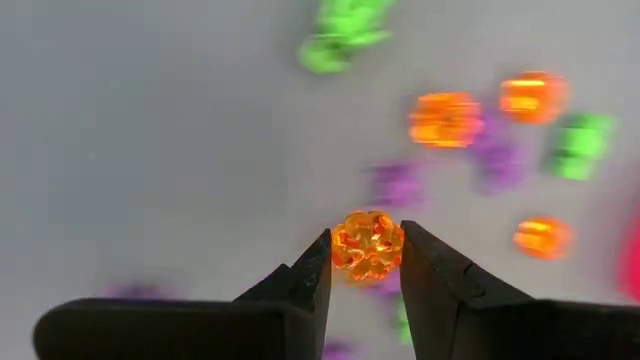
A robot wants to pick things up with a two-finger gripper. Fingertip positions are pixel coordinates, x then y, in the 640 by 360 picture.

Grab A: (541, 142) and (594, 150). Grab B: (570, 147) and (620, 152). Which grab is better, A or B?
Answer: A

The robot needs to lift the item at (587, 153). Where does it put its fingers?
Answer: [[539, 136], [598, 148]]

